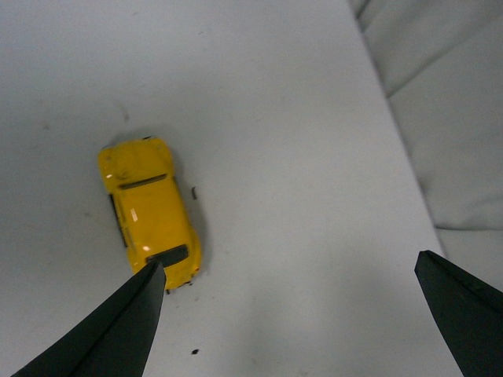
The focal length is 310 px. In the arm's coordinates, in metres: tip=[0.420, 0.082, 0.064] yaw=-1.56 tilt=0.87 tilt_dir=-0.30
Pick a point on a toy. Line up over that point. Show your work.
Toy: at (148, 207)
Going straight down, the gripper lands at: (199, 273)
Offset right in the picture ≈ -0.039 m
Offset up in the picture ≈ 0.037 m
Picture right, in the arm's axes = (cos(yaw), sin(yaw)) = (cos(-1.56), sin(-1.56)) = (0.011, -1.000)
Picture up, in the arm's axes = (-sin(yaw), cos(yaw)) = (1.000, 0.011)
Move = offset right × picture right + offset up × picture up = -0.039 × (0.011, -1.000) + 0.037 × (1.000, 0.011) = (0.037, 0.039) m
Target = tip + move = (0.420, 0.082) + (0.037, 0.039) = (0.457, 0.121) m
Distance to move = √(0.037² + 0.039²) = 0.054 m
Lined up already (within 0.02 m)? 0.054 ≥ 0.02, so no
